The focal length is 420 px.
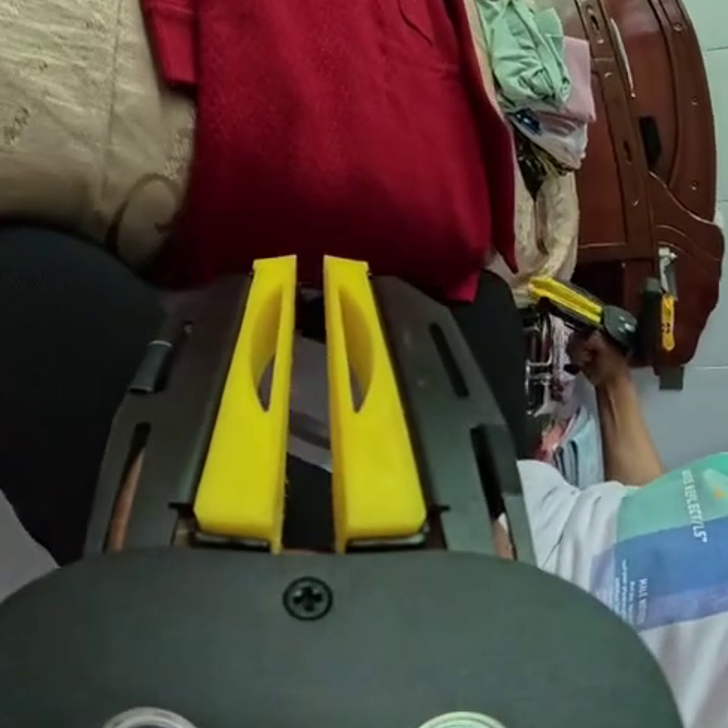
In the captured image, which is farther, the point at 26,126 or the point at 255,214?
the point at 255,214

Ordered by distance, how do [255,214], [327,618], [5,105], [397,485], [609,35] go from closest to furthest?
[327,618] < [397,485] < [5,105] < [255,214] < [609,35]

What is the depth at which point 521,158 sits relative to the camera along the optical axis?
94.7 cm

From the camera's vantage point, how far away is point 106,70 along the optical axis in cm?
17.6

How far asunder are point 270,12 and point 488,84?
2.427 ft

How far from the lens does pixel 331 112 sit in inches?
13.26

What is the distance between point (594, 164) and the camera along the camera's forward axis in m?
1.174

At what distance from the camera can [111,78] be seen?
0.591 feet

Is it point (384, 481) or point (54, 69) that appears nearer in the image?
point (384, 481)

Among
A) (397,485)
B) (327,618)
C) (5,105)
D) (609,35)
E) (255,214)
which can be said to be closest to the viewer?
(327,618)

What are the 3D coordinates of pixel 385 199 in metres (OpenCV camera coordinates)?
(0.025, -0.171, 0.418)

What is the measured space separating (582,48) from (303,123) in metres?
1.045

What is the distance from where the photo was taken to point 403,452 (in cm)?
8.0

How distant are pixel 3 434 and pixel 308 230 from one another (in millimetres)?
284

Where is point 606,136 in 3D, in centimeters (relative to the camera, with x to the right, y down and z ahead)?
(83.5, -69.6, 114.2)

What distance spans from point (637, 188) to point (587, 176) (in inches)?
7.24

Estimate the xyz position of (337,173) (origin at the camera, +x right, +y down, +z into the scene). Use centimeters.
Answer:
(-2.1, -16.9, 35.0)

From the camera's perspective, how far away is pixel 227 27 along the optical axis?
0.723 ft

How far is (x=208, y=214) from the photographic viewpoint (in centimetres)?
27.5

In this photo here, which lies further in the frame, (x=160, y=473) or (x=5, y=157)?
(x=5, y=157)

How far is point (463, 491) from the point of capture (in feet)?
0.245

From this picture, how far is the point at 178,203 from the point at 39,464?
0.619 feet

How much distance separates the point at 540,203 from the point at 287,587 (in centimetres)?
122.1
